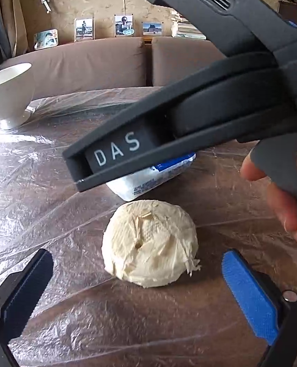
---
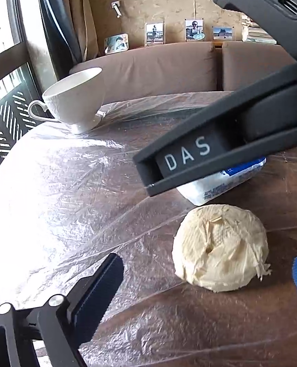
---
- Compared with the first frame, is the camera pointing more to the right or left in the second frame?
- left
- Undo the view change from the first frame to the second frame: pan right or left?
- right
